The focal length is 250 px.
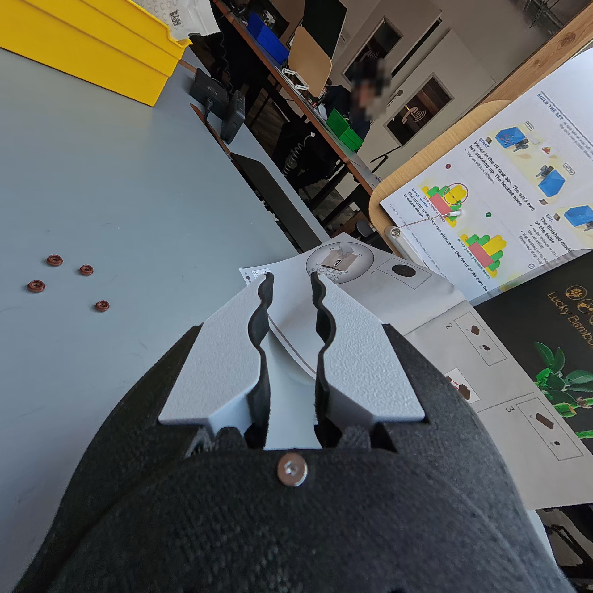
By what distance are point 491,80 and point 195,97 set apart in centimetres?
456.7

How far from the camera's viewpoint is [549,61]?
1.75 m

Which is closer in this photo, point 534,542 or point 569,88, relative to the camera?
point 534,542

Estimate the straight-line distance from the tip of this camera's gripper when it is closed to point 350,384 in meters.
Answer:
0.09

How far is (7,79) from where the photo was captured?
228 millimetres

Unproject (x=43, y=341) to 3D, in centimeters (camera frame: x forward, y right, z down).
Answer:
(14.8, -15.0, 2.6)

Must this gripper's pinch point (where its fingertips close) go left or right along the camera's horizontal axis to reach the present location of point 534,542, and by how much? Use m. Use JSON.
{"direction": "right", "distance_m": 0.044}

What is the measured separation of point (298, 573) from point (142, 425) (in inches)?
1.84

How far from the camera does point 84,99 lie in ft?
0.93

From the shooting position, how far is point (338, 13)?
1.36m

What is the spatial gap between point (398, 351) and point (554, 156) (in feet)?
1.38

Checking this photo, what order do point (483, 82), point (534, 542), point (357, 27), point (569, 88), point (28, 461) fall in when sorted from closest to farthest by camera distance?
point (534, 542)
point (28, 461)
point (569, 88)
point (483, 82)
point (357, 27)

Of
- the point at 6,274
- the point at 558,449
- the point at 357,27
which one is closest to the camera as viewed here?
the point at 6,274

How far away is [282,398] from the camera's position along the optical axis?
0.24 metres

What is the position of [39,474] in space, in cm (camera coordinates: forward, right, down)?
(12.1, -12.5, 8.6)

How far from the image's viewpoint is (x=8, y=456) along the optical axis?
11.8 cm

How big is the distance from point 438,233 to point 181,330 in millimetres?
347

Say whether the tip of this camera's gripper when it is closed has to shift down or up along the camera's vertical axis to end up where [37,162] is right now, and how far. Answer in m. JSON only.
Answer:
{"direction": "up", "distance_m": 0.098}

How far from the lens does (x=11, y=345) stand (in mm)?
138

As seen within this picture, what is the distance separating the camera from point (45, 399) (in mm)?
136

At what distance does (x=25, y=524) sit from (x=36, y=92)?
0.35 meters

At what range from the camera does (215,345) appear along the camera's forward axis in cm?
8.5

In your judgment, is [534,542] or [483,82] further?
[483,82]

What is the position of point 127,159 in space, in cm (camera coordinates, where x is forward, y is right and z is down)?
(27.7, -18.9, -15.3)

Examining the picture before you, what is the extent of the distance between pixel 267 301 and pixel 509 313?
0.807ft

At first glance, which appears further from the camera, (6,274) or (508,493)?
(6,274)

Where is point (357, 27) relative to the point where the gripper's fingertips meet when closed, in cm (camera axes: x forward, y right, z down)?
(364.0, 93.6, -408.6)
